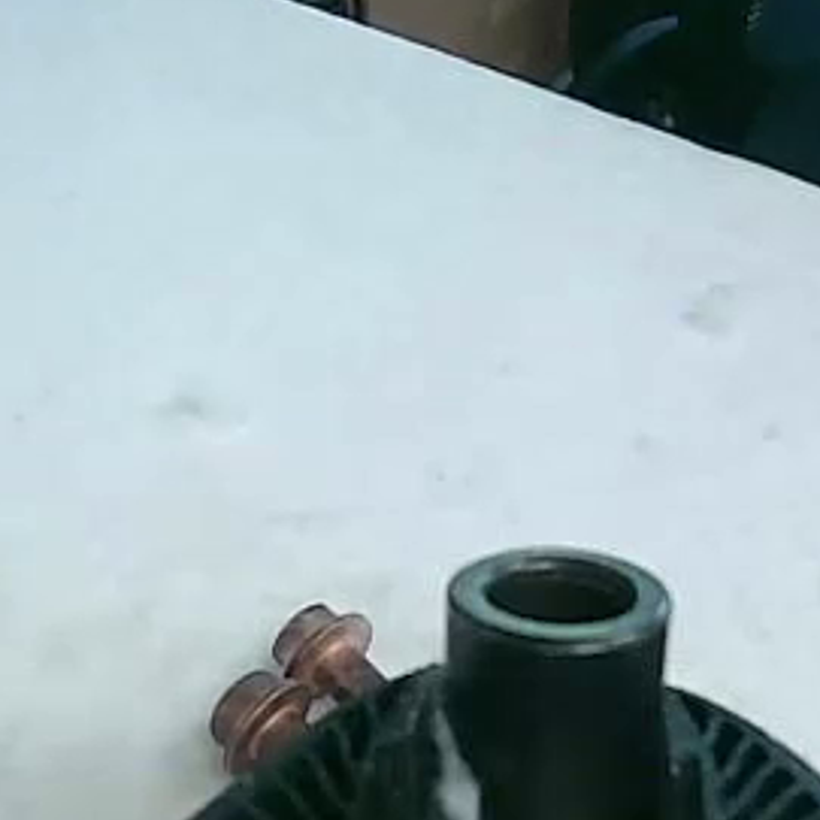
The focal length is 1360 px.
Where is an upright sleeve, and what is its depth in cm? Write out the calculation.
Pixel: (558, 676)
Endpoints: (437, 763), (666, 791)
Size in the image = √((666 - 437)² + (791 - 763)²) = 231 px
Real size ≈ 2.1 cm
Depth = focal length × real size / size in the image = 1360 × 2.1 / 231 = 12.4 cm
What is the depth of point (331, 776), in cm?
11.9
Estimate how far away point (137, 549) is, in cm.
28.6
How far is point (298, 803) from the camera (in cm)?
11.3
